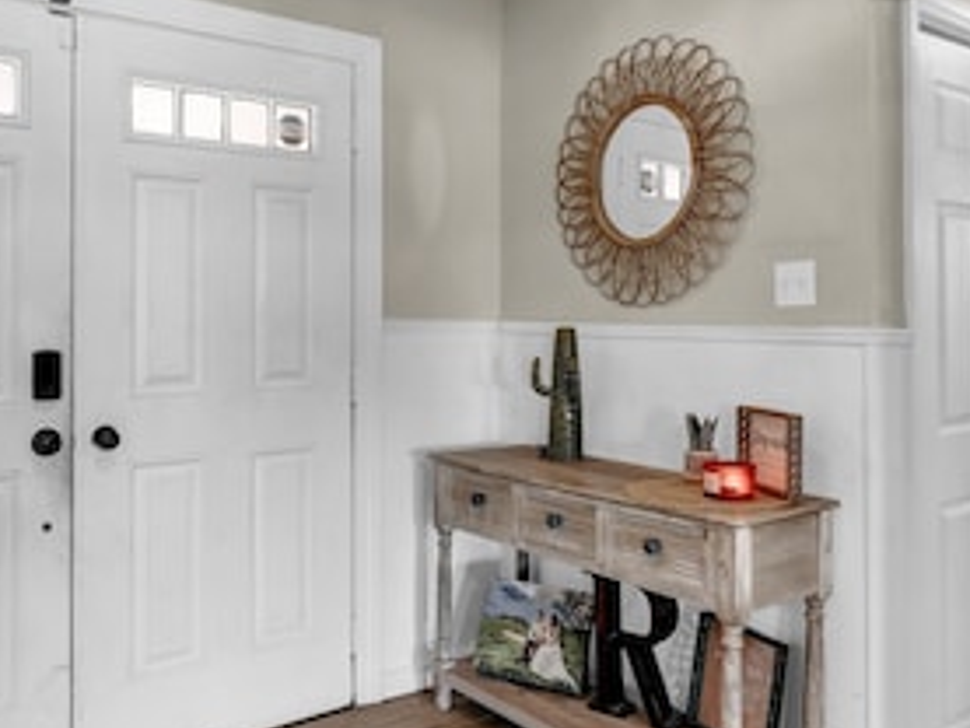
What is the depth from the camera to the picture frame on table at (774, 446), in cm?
242.8
